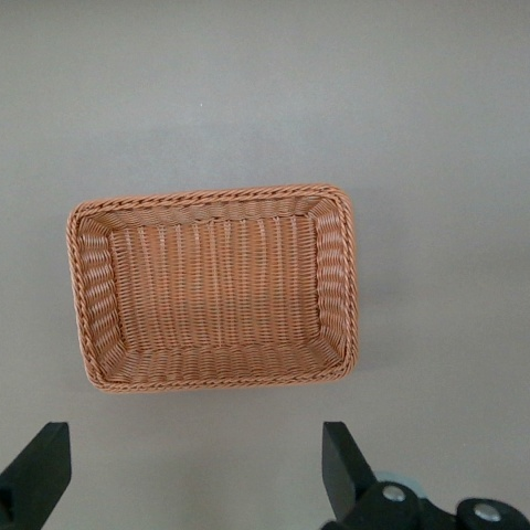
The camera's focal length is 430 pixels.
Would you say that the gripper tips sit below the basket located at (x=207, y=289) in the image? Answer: Yes
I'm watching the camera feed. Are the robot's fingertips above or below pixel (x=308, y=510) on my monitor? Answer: Above
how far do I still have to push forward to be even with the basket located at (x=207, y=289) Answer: Roughly 41.6 centimetres
